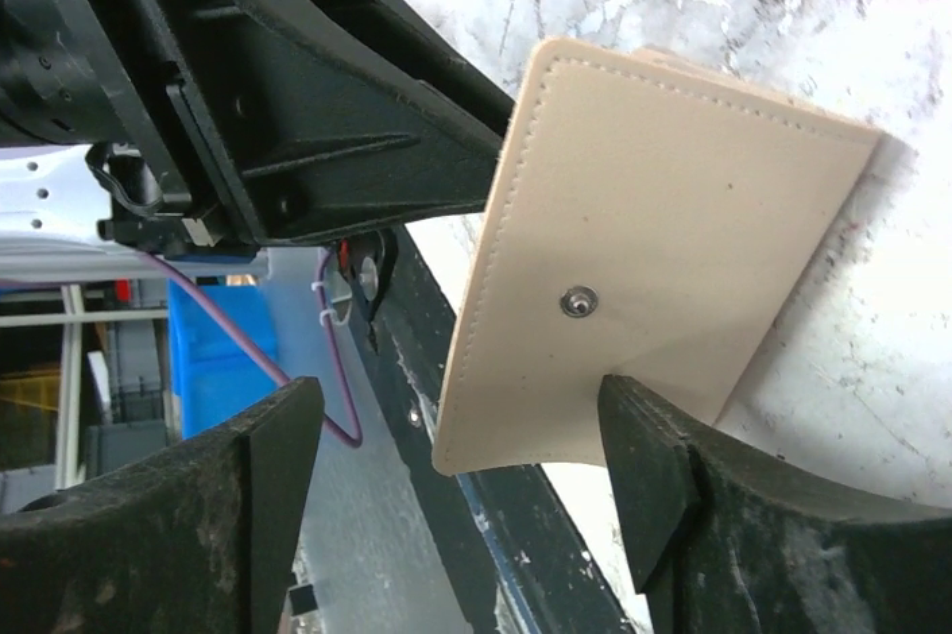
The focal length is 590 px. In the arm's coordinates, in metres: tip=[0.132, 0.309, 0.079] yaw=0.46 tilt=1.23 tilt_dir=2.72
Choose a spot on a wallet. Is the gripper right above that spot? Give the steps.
Wallet: pixel (676, 176)
Where the gripper would land: (461, 386)
Error right in the image: about 0.047 m
Error up in the image: about 0.047 m
Image right, in the arm's axes = (cos(yaw), sin(yaw)) = (cos(0.46), sin(0.46)) = (0.896, 0.444)
Image up, in the arm's axes = (-sin(yaw), cos(yaw)) = (-0.444, 0.896)
Move = error right * image right + error up * image up = 0.047 * (0.896, 0.444) + 0.047 * (-0.444, 0.896) = (0.021, 0.063) m
Target = tip + move = (0.132, 0.309) + (0.021, 0.063) = (0.153, 0.372) m
Distance to move = sqrt(0.021^2 + 0.063^2) = 0.066 m
Lined up (within 0.02 m)? 0.066 >= 0.02, so no
